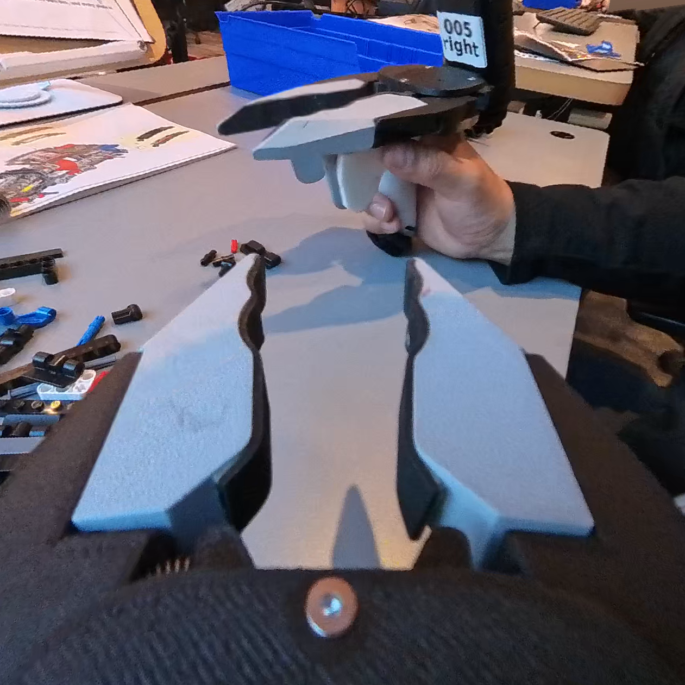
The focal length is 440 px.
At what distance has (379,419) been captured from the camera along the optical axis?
22.6 cm

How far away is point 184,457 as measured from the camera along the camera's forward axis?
7.3 centimetres

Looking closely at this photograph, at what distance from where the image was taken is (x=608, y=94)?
0.637m

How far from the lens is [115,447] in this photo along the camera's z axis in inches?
2.91

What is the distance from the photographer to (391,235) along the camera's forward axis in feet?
1.068

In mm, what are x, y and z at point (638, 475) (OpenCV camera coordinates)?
(46, 20, 71)

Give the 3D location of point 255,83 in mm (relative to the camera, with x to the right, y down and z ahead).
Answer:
(-139, -410, 647)

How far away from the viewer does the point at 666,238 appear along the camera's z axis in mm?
301

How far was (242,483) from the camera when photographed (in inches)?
2.85

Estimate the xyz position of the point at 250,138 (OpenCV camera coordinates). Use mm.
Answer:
(-114, -251, 508)

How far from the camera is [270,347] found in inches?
10.07

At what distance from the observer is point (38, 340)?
242 mm

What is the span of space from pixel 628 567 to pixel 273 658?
0.046 m

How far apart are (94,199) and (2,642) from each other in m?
0.392
